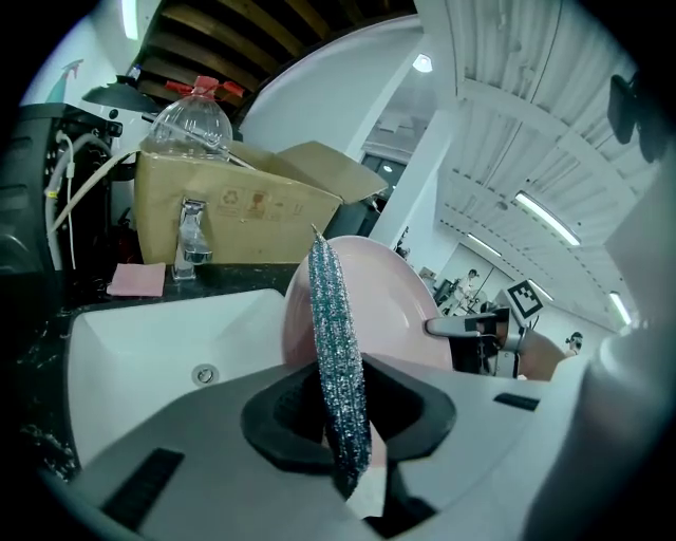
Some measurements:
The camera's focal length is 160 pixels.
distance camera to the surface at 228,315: 261 mm.
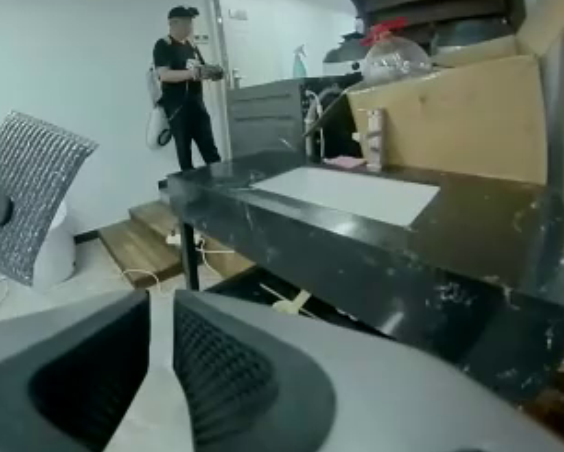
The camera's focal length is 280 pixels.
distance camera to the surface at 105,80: 1783 mm.
